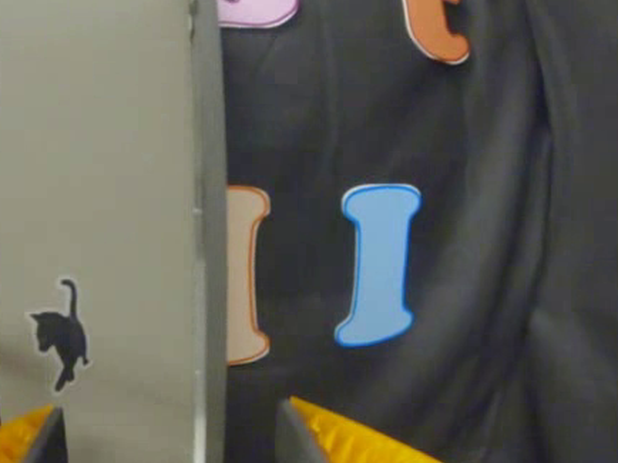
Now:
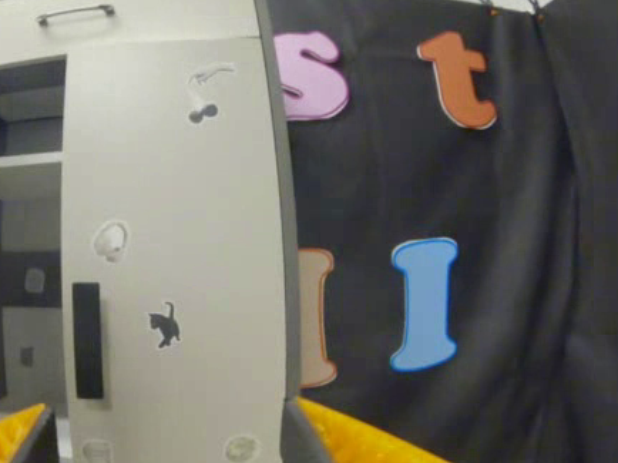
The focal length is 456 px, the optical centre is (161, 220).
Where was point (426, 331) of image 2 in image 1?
[378, 298]
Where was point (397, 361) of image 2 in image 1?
[343, 334]
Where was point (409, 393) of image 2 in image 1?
[355, 374]
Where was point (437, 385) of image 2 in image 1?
[388, 364]
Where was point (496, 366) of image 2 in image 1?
[455, 344]
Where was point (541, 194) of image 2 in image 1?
[516, 147]
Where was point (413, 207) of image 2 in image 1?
[369, 144]
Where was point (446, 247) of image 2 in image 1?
[407, 196]
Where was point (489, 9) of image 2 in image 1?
out of view
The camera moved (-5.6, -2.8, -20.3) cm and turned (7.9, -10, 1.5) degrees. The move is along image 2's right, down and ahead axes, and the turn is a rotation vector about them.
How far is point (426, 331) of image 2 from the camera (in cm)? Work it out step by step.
Same point in image 1: (378, 298)
Lens distortion: too large to triangulate
Depth by eye ~ 83.9 cm
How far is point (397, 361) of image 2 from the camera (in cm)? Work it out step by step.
Same point in image 1: (343, 334)
Lens distortion: too large to triangulate
Depth by eye ~ 84.1 cm
